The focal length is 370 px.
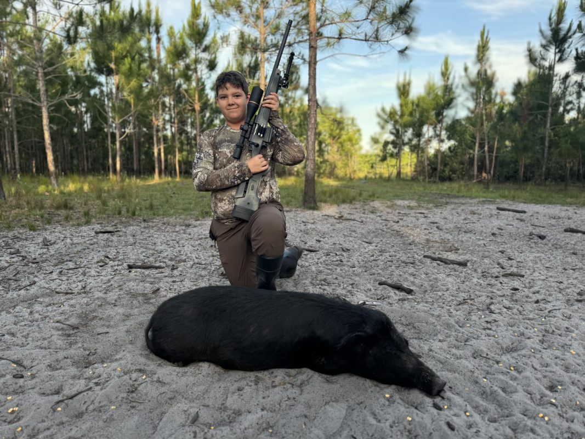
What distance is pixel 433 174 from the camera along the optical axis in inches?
1293

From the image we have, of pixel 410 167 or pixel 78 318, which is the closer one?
pixel 78 318

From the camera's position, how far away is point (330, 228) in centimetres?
722

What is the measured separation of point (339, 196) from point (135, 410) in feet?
35.1

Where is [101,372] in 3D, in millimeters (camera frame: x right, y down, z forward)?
(-1112, 891, 2133)

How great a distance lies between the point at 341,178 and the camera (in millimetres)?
33406

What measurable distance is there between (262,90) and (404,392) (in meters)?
2.47

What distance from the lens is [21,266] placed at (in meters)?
4.29

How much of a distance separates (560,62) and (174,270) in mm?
23312

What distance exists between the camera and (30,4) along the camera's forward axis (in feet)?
39.4

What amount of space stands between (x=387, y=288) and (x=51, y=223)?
20.0ft

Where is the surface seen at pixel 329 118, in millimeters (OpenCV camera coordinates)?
(1165, -3162, 11469)

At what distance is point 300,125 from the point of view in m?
30.8

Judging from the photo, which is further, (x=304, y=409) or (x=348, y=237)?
(x=348, y=237)

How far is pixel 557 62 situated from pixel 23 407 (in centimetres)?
2505

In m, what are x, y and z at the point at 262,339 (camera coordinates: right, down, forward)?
(-0.17, 0.69, 2.12)

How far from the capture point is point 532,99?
2098 centimetres

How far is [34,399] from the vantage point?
1.89m

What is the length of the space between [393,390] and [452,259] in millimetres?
3552

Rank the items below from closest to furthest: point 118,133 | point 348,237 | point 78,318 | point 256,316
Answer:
point 256,316, point 78,318, point 348,237, point 118,133

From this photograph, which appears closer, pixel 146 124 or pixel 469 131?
pixel 469 131

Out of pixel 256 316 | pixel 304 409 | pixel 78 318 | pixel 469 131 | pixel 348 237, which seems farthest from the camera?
pixel 469 131

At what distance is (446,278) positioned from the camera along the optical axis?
14.1 ft
